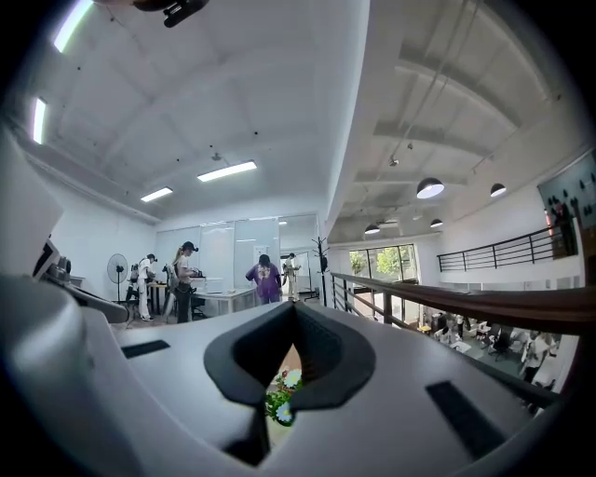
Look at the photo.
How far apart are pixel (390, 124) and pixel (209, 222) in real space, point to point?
4948 mm or so.
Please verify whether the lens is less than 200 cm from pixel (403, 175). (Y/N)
N
